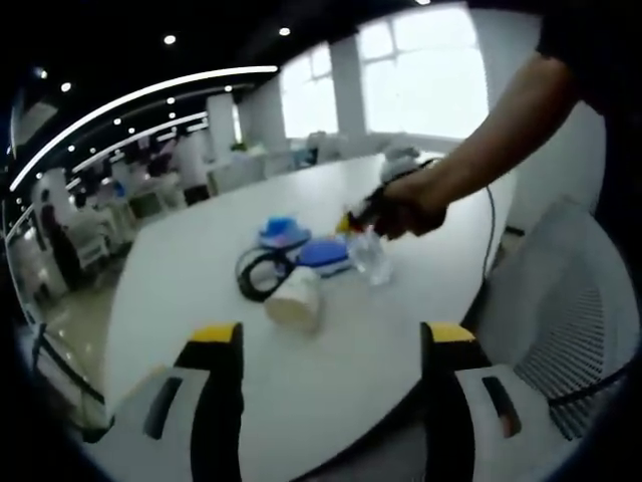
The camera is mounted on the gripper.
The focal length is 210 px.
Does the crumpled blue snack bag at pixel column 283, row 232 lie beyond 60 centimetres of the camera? Nope
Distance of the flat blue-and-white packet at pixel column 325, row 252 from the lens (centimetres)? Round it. 44 centimetres
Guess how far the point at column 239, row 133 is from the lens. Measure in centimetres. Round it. 524 centimetres
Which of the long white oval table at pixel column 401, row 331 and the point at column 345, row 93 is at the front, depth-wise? The long white oval table at pixel column 401, row 331
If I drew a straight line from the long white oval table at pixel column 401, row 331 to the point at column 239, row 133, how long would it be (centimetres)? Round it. 644 centimetres
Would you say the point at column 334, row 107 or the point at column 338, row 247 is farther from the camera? The point at column 334, row 107
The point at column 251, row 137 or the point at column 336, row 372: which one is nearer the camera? The point at column 336, row 372
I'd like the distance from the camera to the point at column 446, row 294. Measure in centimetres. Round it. 31 centimetres
